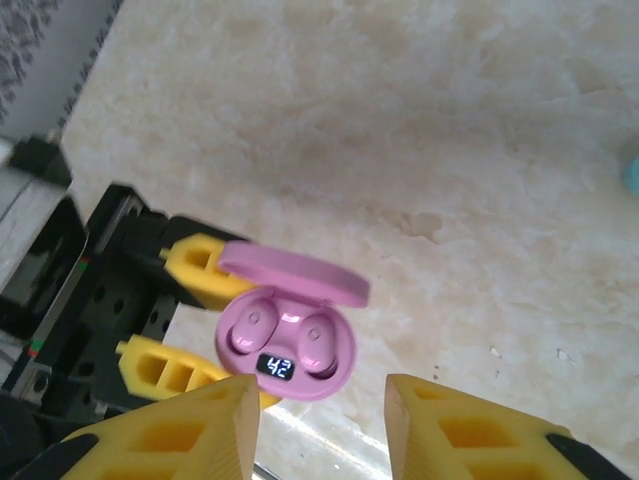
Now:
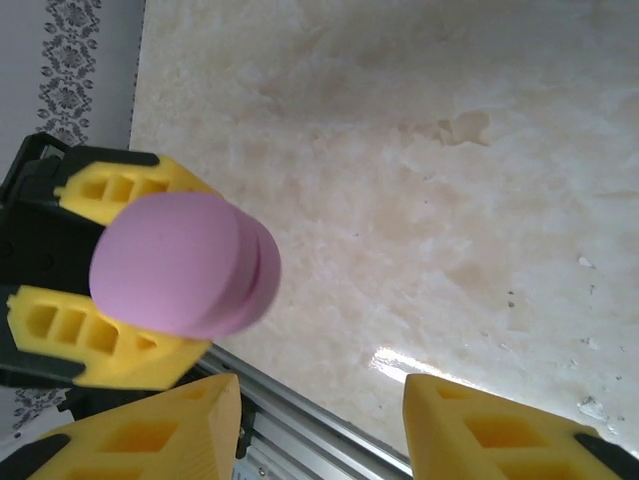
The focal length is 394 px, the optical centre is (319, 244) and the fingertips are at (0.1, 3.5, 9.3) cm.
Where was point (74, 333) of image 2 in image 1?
[183, 384]
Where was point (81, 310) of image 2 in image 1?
[189, 364]
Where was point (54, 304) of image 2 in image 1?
[164, 356]
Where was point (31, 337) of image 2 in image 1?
[141, 383]
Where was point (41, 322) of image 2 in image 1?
[150, 370]
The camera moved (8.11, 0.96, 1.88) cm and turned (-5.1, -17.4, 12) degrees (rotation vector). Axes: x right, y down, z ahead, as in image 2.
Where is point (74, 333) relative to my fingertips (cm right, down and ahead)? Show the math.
Match in image 1: (183, 384)
Lens distortion: small
Corrected for the turn = (183, 384) rotated by (5.1, 17.4, -12) degrees = (335, 352)
Parallax in x = 335 - 74 = 261 px
Pixels from centre = 335 - 319 = 16 px
Depth = (focal length * move right - pixels from centre * move ahead) / parallax = (394 * 8.11 - 16 * 1.88) / 261 = (3195.34 - 30.08) / 261 = 3165.26 / 261 = 12.1 cm
Right of the camera = (x - centre x) * depth / focal length = (74 - 319) * 12.1 / 394 = -7.5 cm
Down from the camera = (y - centre y) * depth / focal length = (333 - 244) * 12.1 / 394 = 2.7 cm
Offset = (right, down, depth) - fingertips = (-7.5, 2.7, 12.1) - (0.1, 3.5, 9.3) = (-7.6, -0.8, 2.8) cm
Would the fingertips close on that exact spot? no
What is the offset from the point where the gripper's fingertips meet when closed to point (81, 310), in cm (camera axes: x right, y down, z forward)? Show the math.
Match in image 1: (189, 364)
Lens distortion: small
Corrected for the turn = (189, 364) rotated by (5.1, 17.4, -12) degrees = (336, 333)
Parallax in x = 336 - 81 = 255 px
Pixels from centre = 336 - 319 = 17 px
Depth = (focal length * move right - pixels from centre * move ahead) / parallax = (394 * 8.11 - 17 * 1.88) / 255 = (3195.34 - 31.96) / 255 = 3163.38 / 255 = 12.4 cm
Right of the camera = (x - centre x) * depth / focal length = (81 - 319) * 12.4 / 394 = -7.5 cm
Down from the camera = (y - centre y) * depth / focal length = (310 - 244) * 12.4 / 394 = 2.1 cm
Offset = (right, down, depth) - fingertips = (-7.5, 2.1, 12.4) - (0.1, 3.5, 9.3) = (-7.6, -1.4, 3.1) cm
Would the fingertips close on that exact spot? no
